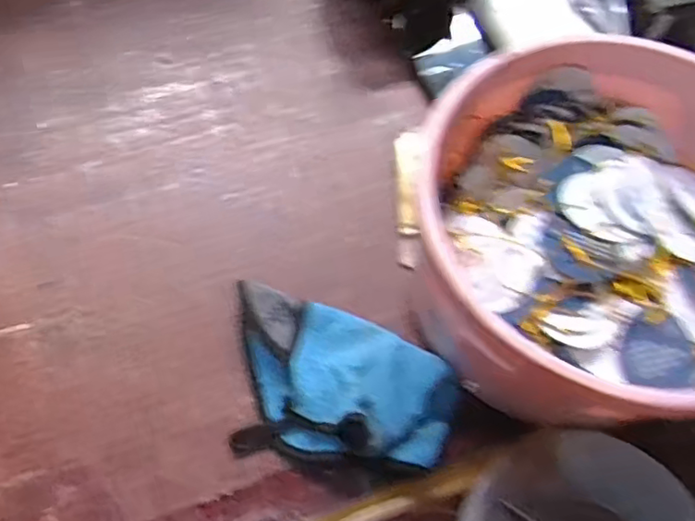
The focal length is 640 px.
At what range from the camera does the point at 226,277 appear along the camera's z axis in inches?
17.95

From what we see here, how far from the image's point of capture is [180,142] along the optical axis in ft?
1.653

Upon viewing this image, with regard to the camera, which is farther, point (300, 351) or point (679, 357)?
point (300, 351)

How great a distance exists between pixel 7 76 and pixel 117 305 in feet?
0.788

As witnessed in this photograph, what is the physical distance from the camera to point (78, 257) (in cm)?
46.5

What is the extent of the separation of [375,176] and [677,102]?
0.205m

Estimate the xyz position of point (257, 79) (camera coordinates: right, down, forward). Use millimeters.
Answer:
(-76, -153, 543)

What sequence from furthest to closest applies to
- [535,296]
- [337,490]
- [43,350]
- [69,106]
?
[69,106], [43,350], [337,490], [535,296]

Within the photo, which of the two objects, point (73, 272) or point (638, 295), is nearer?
point (638, 295)

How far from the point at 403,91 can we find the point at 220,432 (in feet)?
1.010

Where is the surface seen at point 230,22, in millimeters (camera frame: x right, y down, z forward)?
(-103, -211, 567)

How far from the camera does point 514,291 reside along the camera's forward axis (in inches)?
13.63

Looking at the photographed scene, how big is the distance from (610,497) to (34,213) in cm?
43.5

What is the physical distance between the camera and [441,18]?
601mm

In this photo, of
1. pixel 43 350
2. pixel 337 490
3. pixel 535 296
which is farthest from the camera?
pixel 43 350

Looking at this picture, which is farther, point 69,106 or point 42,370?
point 69,106

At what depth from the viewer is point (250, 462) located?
1.311 ft

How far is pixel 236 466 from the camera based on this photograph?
0.399 meters

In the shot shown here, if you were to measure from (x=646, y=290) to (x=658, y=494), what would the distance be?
11.5 centimetres

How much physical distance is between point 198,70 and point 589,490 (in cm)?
43.1

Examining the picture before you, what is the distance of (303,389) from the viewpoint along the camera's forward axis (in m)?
0.396

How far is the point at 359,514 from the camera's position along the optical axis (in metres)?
0.387

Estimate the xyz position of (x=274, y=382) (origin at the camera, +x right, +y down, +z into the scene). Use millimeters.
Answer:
(-47, 79, 412)
